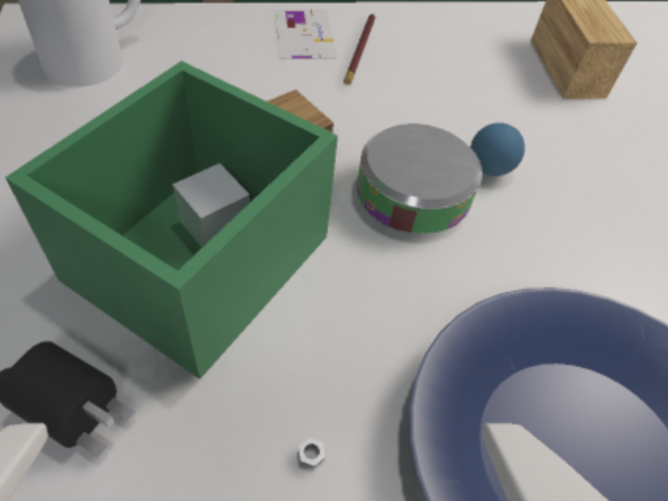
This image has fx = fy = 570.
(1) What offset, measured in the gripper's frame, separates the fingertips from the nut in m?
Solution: right by 0.012, then down by 0.121, then forward by 0.139
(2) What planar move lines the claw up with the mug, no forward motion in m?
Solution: left by 0.172, then up by 0.088
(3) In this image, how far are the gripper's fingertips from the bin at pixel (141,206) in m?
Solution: 0.289
